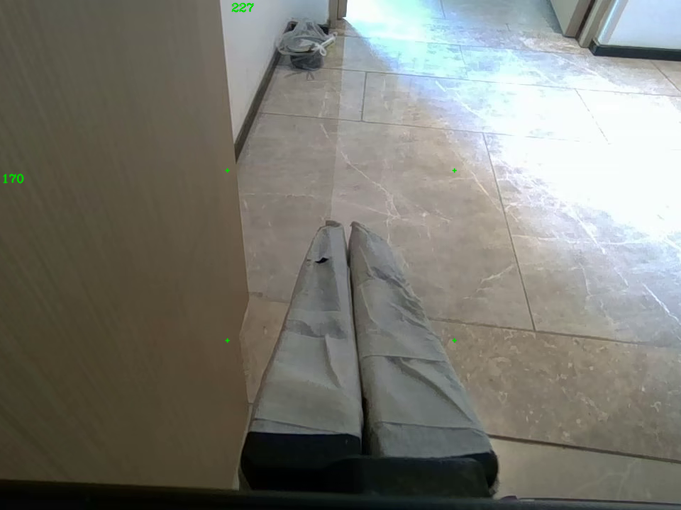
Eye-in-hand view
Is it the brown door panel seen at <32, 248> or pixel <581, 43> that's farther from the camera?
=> Pixel <581, 43>
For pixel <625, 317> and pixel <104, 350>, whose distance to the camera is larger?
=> Pixel <625, 317>
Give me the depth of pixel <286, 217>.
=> 47.9in
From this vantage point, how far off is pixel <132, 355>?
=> 12.7in
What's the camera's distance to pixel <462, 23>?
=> 94.3in
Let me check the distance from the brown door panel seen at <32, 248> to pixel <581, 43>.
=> 102.5in
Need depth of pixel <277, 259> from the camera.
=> 43.4in
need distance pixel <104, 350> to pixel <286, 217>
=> 37.3in
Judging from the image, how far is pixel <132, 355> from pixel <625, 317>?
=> 42.4in
